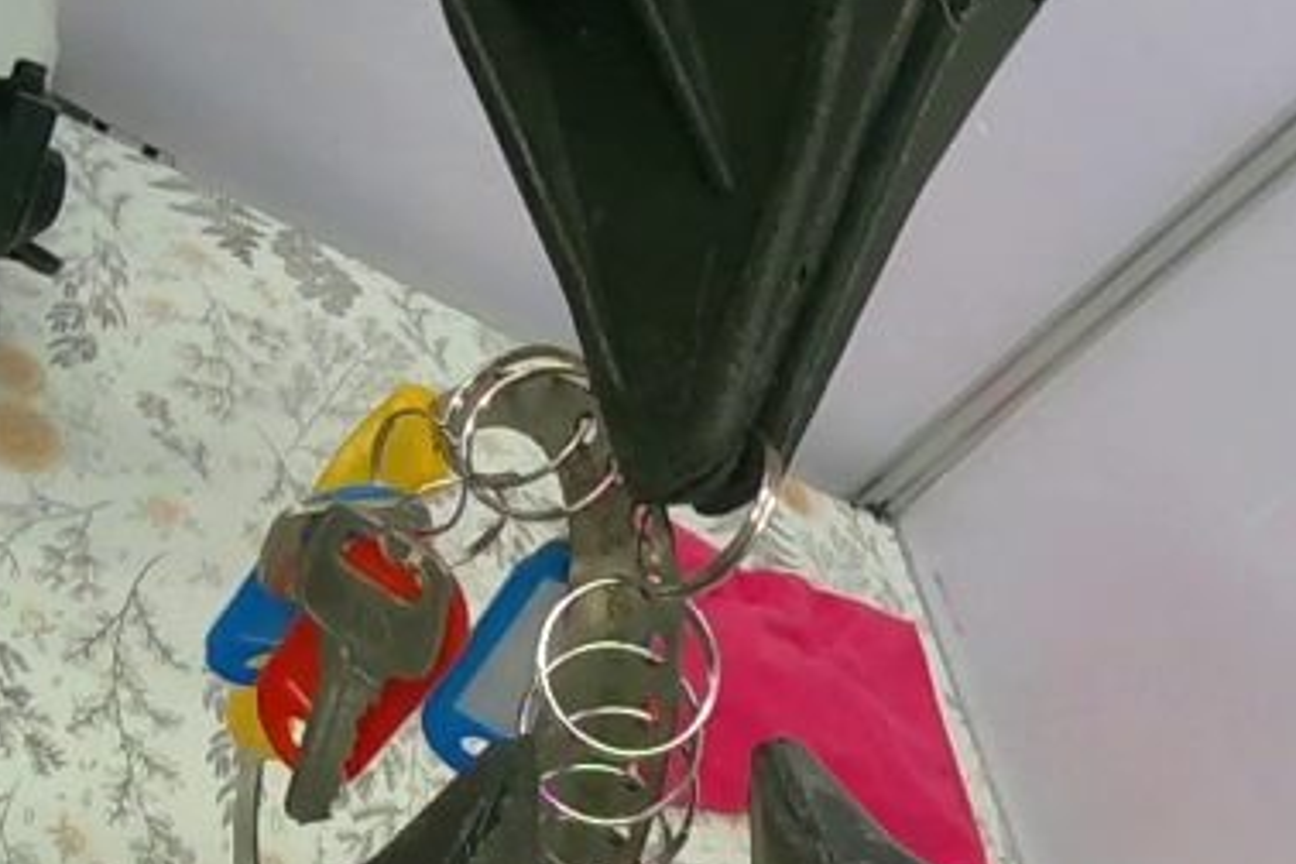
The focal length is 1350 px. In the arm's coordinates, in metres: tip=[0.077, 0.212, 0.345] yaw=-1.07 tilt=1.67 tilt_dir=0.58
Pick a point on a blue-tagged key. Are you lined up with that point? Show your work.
Blue-tagged key: pixel (478, 701)
Going straight down, the gripper lands at: (568, 832)
Offset right in the image ~ -0.008 m
Offset up in the image ~ 0.025 m
Image right, in the arm's axes = (cos(yaw), sin(yaw)) = (cos(-1.07), sin(-1.07)) = (0.480, -0.877)
Image up, in the arm's axes = (-sin(yaw), cos(yaw)) = (0.877, 0.480)
Move = offset right * image right + offset up * image up = -0.008 * (0.480, -0.877) + 0.025 * (0.877, 0.480) = (0.018, 0.019) m
New position = tip + move = (0.077, 0.212) + (0.018, 0.019) = (0.095, 0.231) m
Distance to move = sqrt(0.018**2 + 0.019**2) = 0.026 m
Lined up (within 0.02 m)? 0.026 >= 0.02, so no
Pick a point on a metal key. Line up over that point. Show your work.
Metal key: pixel (378, 636)
Going straight down, the gripper lands at: (568, 832)
Offset right in the image ~ -0.023 m
Offset up in the image ~ 0.029 m
Image right, in the arm's axes = (cos(yaw), sin(yaw)) = (cos(-1.07), sin(-1.07)) = (0.480, -0.877)
Image up, in the arm's axes = (-sin(yaw), cos(yaw)) = (0.877, 0.480)
Move = offset right * image right + offset up * image up = -0.023 * (0.480, -0.877) + 0.029 * (0.877, 0.480) = (0.014, 0.034) m
New position = tip + move = (0.077, 0.212) + (0.014, 0.034) = (0.091, 0.246) m
Distance to move = sqrt(0.014**2 + 0.034**2) = 0.037 m
Lined up before moving (within 0.02 m)? 0.037 >= 0.02, so no
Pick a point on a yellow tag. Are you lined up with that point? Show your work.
Yellow tag: pixel (416, 461)
Going straight down, the gripper lands at: (568, 832)
Offset right in the image ~ -0.026 m
Offset up in the image ~ 0.059 m
Image right, in the arm's axes = (cos(yaw), sin(yaw)) = (cos(-1.07), sin(-1.07)) = (0.480, -0.877)
Image up, in the arm's axes = (-sin(yaw), cos(yaw)) = (0.877, 0.480)
Move = offset right * image right + offset up * image up = -0.026 * (0.480, -0.877) + 0.059 * (0.877, 0.480) = (0.039, 0.051) m
New position = tip + move = (0.077, 0.212) + (0.039, 0.051) = (0.116, 0.263) m
Distance to move = sqrt(0.039**2 + 0.051**2) = 0.064 m
Lined up (within 0.02 m)? 0.064 >= 0.02, so no
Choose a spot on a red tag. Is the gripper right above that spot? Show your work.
Red tag: pixel (286, 687)
Going straight down, the gripper lands at: (568, 832)
Offset right in the image ~ -0.027 m
Offset up in the image ~ 0.034 m
Image right, in the arm's axes = (cos(yaw), sin(yaw)) = (cos(-1.07), sin(-1.07)) = (0.480, -0.877)
Image up, in the arm's axes = (-sin(yaw), cos(yaw)) = (0.877, 0.480)
Move = offset right * image right + offset up * image up = -0.027 * (0.480, -0.877) + 0.034 * (0.877, 0.480) = (0.017, 0.040) m
New position = tip + move = (0.077, 0.212) + (0.017, 0.040) = (0.094, 0.252) m
Distance to move = sqrt(0.017**2 + 0.040**2) = 0.043 m
Lined up (within 0.02 m)? 0.043 >= 0.02, so no
